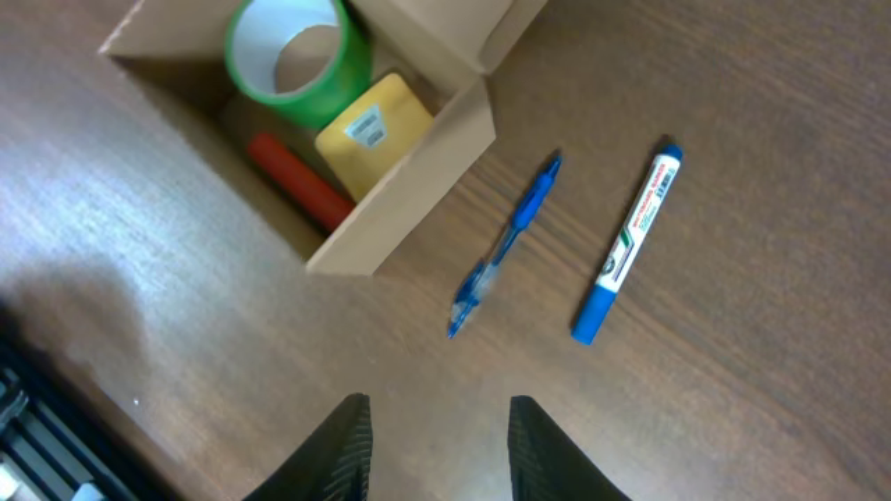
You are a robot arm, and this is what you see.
Query: how far left-right is the green tape roll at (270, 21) relative to the hand
[centimeters]
Result: left by 12.7
Query: Along the line the hand is pointing, how far ahead of the fingertips does the green tape roll lie? [centimeters]
Result: 29.5
Query: What is the distance that the fingertips are from the box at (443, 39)? [centimeters]
Result: 19.5
Query: Looking through the gripper camera, what's the vertical distance between the gripper's aim line and the green tape roll? [centimeters]
Result: up by 8.6
